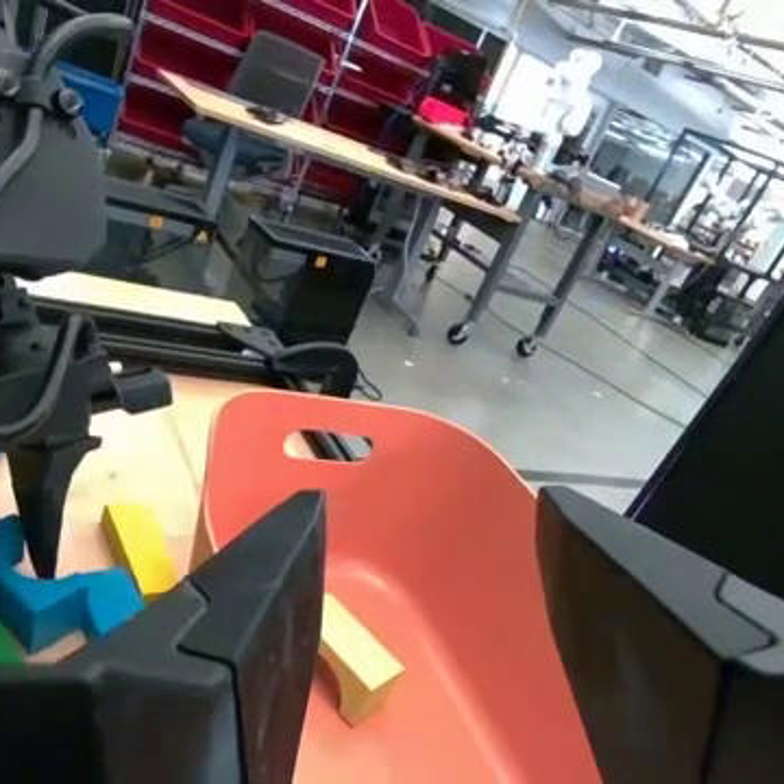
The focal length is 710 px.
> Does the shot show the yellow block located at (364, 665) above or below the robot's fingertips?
Below.
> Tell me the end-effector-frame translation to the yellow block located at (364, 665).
Left 7mm, down 198mm, forward 190mm.
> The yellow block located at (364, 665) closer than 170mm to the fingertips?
Nope.
